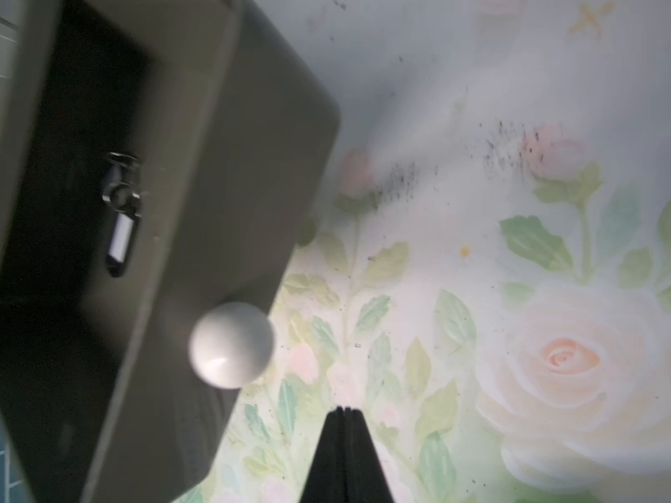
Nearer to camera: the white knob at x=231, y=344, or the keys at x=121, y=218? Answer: the white knob
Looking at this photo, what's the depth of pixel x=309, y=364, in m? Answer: 0.289 m
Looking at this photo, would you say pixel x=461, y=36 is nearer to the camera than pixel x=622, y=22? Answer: no
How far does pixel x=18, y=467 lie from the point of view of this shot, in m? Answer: 0.121 m
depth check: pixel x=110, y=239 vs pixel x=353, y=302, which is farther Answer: pixel x=353, y=302
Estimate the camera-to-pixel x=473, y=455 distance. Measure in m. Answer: 0.210 m
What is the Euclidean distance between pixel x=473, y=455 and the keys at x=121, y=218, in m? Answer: 0.287 m
